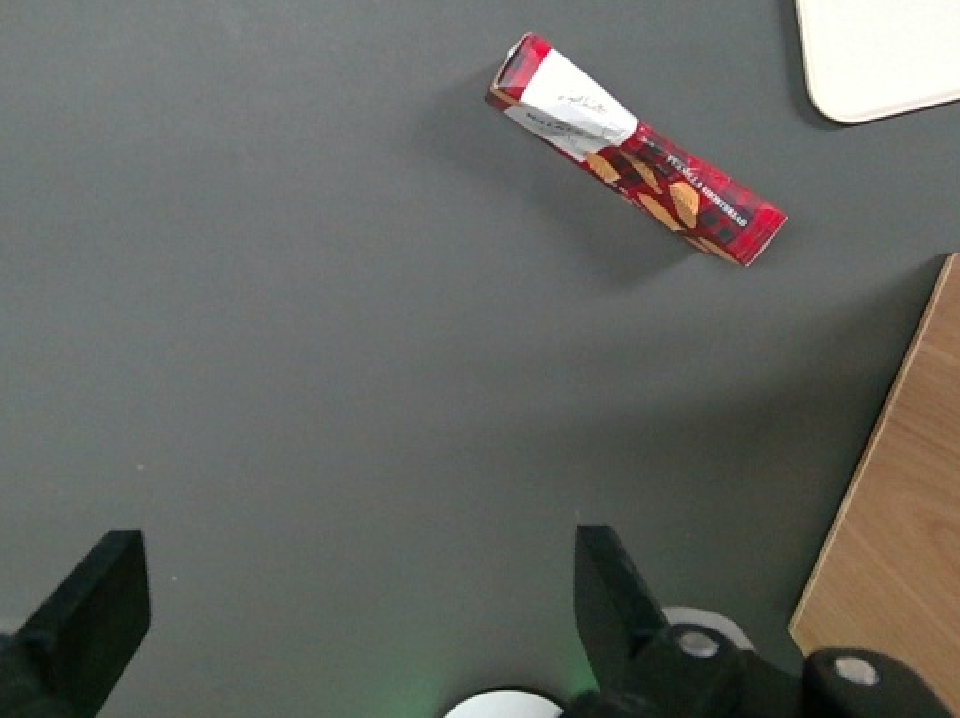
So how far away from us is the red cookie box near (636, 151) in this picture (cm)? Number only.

50.4

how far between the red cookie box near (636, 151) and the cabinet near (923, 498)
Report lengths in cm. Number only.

32.6

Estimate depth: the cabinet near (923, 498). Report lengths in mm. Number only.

524

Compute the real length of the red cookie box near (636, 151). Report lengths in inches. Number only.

8.9

